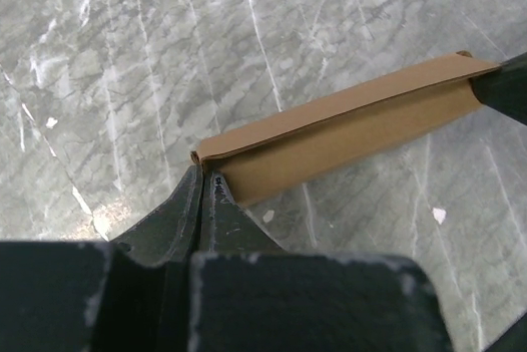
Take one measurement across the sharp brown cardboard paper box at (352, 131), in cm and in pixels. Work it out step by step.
True span ≈ 2.9 cm
Edges: (338, 92), (361, 157)
Span in the image = sqrt((361 - 338)^2 + (157 - 92)^2) = 69 px
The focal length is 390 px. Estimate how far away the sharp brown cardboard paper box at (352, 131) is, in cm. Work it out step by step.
Distance from the camera = focal length * true span / span in the image = 390 * 2.9 / 69 = 16.4 cm
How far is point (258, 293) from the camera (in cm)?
3.1
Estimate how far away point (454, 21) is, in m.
0.272
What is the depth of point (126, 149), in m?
0.236
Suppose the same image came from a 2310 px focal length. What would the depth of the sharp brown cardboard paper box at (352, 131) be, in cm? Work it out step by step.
Distance from the camera = focal length * true span / span in the image = 2310 * 2.9 / 69 = 97.1 cm
